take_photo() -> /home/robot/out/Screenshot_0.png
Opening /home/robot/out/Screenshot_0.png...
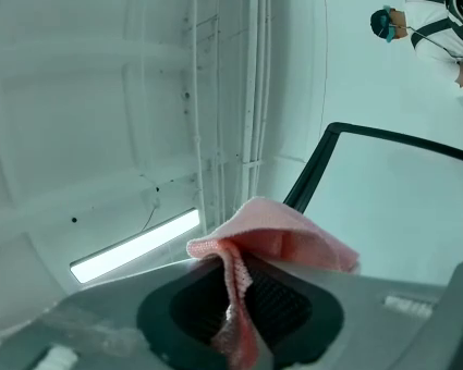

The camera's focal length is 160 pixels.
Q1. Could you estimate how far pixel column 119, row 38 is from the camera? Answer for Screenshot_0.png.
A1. 1.15 m

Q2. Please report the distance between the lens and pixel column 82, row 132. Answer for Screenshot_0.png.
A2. 1.29 m

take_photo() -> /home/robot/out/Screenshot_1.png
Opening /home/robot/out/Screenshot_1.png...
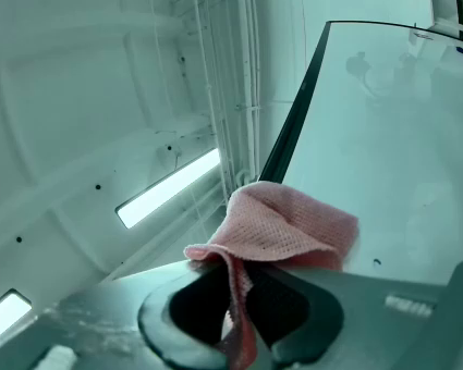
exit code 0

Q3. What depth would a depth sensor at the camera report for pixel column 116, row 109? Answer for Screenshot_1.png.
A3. 1.53 m

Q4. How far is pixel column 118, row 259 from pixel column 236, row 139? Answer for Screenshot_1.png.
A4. 2.53 m

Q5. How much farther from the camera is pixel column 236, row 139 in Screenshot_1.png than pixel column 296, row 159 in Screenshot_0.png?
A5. 0.67 m

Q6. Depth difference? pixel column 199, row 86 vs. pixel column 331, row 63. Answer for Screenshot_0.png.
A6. 0.78 m

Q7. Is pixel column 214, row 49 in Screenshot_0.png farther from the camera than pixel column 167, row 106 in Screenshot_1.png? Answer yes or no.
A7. no

